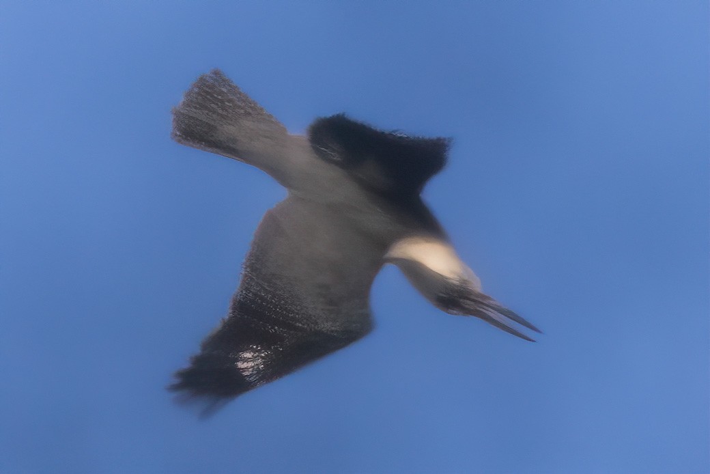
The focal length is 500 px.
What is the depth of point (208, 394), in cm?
37.1
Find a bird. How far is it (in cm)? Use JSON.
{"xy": [319, 240], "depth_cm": 38.0}
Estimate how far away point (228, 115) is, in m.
0.373
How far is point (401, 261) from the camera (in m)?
0.376
